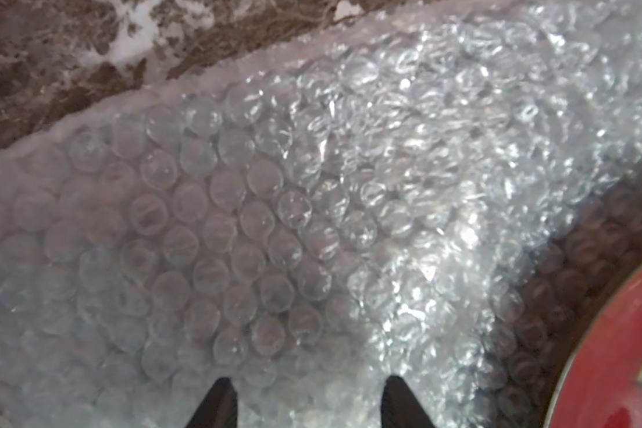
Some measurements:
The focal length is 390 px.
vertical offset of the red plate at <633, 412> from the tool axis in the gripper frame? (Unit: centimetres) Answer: Down 2.7 cm.
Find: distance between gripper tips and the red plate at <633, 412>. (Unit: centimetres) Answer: 10.5 cm.
